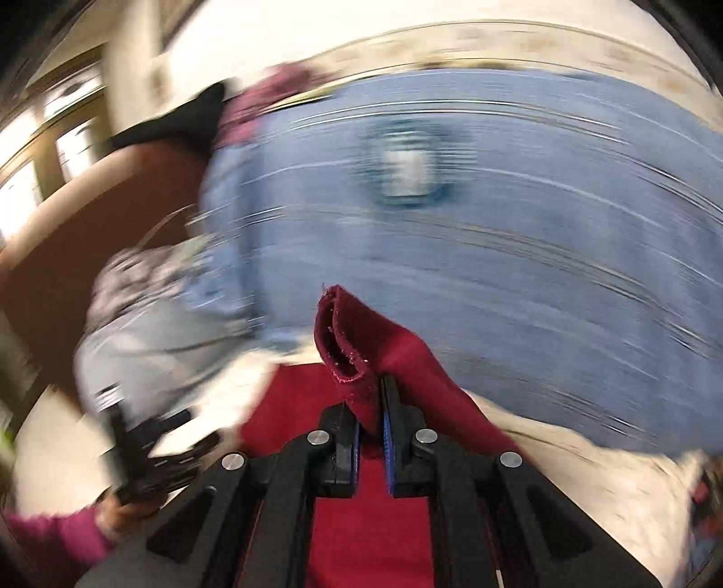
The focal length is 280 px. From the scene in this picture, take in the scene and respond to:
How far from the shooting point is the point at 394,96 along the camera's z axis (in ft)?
0.909

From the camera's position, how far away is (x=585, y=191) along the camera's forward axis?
0.192 metres

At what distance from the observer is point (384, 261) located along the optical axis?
0.363 metres

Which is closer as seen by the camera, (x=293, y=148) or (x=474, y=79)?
(x=474, y=79)

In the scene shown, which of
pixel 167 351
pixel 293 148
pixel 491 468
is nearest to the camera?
pixel 491 468

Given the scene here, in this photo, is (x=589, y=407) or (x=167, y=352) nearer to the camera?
(x=589, y=407)

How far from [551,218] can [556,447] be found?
28.5cm

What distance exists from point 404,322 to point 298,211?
9.55 inches

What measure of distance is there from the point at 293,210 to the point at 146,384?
447 millimetres

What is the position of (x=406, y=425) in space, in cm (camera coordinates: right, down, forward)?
(1.4, 4.1, 9.0)

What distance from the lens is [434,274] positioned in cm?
32.9

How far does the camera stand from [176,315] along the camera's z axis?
50.4 centimetres

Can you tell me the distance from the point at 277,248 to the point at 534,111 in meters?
0.443

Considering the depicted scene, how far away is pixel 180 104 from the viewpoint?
537mm

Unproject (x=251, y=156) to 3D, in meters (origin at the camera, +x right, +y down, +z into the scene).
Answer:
(-0.222, -0.293, 0.450)

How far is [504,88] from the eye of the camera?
0.202m

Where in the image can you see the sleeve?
[357,348]

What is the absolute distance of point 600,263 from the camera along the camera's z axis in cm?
20.7
